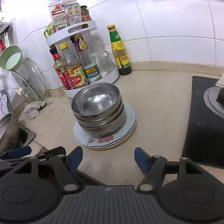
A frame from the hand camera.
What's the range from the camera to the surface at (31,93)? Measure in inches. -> Roughly 25.1 in.
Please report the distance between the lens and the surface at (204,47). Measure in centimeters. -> That's 39.4 cm.
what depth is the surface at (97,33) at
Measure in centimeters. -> Somewhere near 62.3 cm.
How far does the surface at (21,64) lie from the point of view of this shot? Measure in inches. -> About 23.2 in.
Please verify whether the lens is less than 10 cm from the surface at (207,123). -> no
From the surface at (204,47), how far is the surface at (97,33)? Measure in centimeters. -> I get 55.3 cm.
